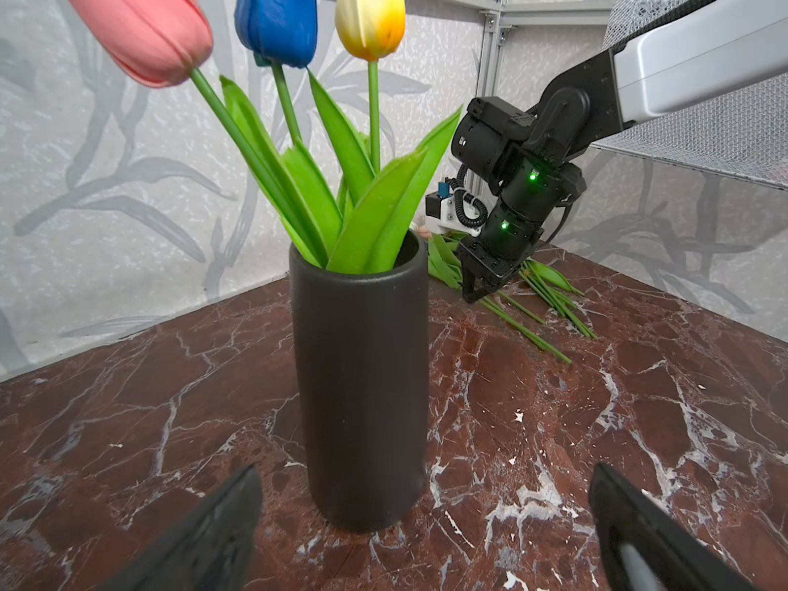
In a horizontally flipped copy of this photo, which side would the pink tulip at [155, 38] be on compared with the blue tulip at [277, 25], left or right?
right
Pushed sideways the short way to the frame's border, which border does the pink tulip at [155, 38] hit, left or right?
left
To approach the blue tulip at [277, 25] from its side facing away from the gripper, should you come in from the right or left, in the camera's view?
left
